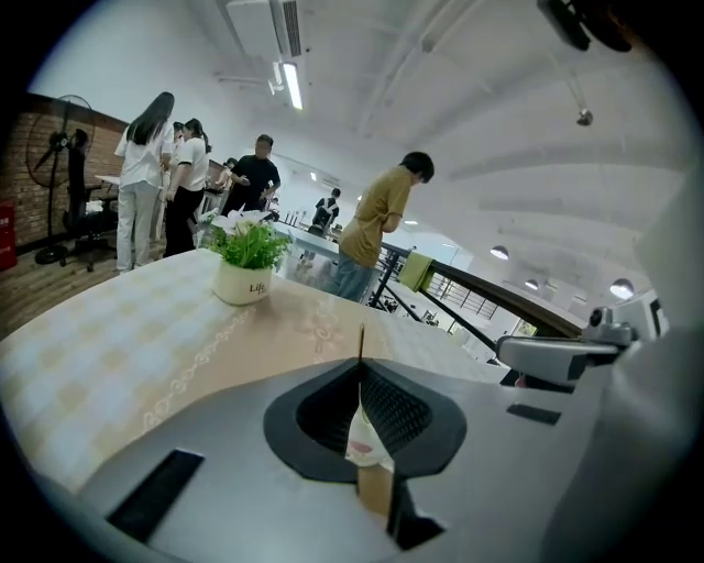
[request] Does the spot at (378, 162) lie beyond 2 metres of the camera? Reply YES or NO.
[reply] YES
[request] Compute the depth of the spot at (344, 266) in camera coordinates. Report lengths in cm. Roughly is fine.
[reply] ~103 centimetres
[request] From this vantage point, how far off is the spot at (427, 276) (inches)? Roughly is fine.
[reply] ~40 inches
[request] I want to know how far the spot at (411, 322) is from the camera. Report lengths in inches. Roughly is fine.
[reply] ~22 inches
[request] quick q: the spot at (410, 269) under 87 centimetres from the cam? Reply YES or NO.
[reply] NO
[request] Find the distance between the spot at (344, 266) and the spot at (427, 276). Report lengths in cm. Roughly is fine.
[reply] ~54 centimetres
